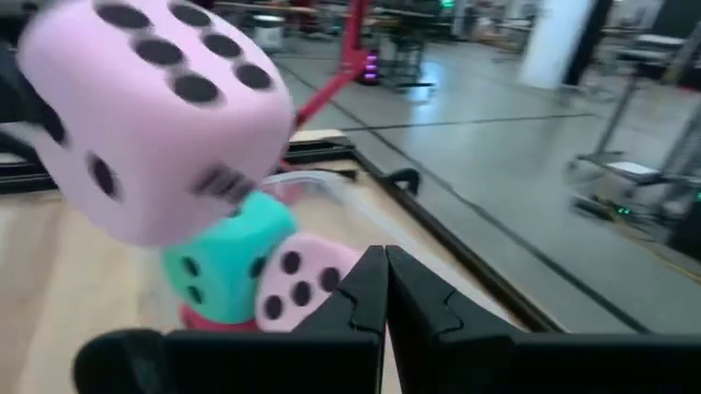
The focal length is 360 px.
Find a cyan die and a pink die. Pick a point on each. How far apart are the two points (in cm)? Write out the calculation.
Cyan die: at (213, 266), depth ≈ 24.6 cm
Pink die: at (312, 262), depth ≈ 24.8 cm
Offset in the image plane ≈ 6.9 cm
Depth offset = 24.8 - 24.6 = 0.2 cm
Straight-line distance = sqrt(offset in the image plane^2 + depth offset^2) = sqrt(6.9^2 + 0.2^2) = 6.9 cm
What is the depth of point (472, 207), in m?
2.385
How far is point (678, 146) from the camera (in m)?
2.498
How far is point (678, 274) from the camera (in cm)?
199.1
